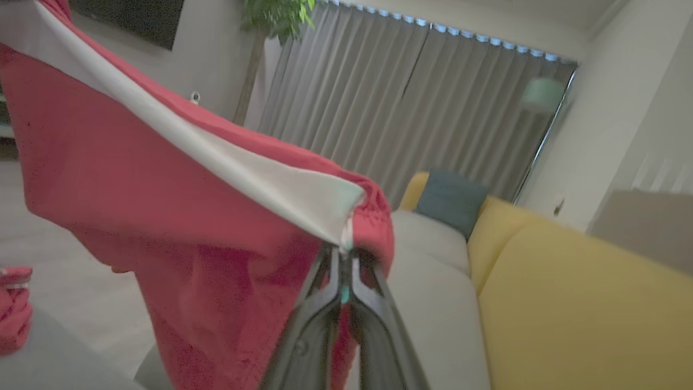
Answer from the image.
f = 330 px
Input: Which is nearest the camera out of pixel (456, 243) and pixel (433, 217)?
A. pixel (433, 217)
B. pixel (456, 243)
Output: B.
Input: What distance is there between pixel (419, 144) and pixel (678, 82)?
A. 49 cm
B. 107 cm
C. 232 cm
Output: C.
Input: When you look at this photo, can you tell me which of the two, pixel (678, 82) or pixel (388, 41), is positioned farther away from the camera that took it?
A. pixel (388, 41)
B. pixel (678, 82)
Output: A.
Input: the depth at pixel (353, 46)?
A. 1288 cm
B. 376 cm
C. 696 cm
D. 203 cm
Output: B.
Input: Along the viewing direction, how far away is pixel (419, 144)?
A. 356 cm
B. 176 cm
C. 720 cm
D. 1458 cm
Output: A.
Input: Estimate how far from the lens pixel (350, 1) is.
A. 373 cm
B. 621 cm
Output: A.
